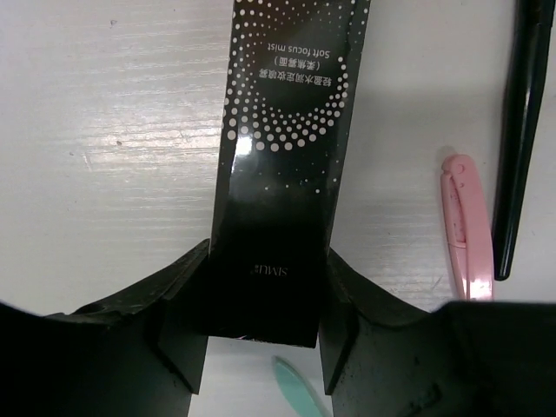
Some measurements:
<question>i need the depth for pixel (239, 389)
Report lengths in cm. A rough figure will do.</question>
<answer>around 17 centimetres</answer>
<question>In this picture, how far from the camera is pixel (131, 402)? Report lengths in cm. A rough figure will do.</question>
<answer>around 7 centimetres</answer>
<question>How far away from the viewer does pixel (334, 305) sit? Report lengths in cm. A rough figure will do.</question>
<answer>around 9 centimetres</answer>
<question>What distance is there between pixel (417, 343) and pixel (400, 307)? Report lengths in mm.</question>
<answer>around 35 millimetres</answer>
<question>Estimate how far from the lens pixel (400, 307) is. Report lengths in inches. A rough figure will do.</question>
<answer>around 3 inches</answer>
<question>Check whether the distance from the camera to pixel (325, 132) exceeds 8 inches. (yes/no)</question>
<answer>no</answer>
